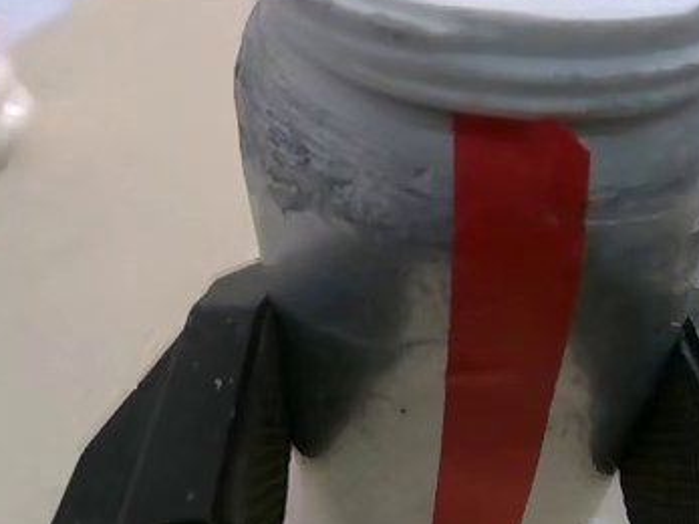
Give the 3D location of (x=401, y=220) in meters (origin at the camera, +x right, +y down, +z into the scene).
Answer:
(0.004, -0.003, 0.060)

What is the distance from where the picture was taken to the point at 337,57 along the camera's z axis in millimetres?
57

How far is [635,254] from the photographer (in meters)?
0.060

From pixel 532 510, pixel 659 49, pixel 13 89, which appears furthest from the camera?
pixel 13 89

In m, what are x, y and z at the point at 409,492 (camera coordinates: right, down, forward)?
(0.006, 0.023, 0.079)

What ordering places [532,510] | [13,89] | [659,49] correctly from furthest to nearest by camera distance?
[13,89]
[532,510]
[659,49]

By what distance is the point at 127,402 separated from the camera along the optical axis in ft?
0.222

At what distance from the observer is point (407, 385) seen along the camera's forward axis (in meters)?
0.069

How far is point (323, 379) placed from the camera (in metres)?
0.075

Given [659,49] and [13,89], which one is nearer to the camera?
[659,49]

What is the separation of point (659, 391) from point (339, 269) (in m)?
0.035

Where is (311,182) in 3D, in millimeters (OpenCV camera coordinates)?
(-3, -6, 62)

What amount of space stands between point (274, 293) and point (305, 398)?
12mm

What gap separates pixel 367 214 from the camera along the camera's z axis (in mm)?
61

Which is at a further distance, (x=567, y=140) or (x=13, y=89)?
(x=13, y=89)

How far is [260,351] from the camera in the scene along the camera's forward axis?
0.239 ft

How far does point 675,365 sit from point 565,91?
0.033 m

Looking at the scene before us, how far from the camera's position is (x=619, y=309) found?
6.3 cm

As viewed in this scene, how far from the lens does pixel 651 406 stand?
78 mm

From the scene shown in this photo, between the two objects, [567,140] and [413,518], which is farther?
[413,518]

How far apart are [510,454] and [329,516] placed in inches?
1.06

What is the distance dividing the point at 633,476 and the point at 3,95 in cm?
51.5

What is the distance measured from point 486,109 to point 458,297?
15 mm
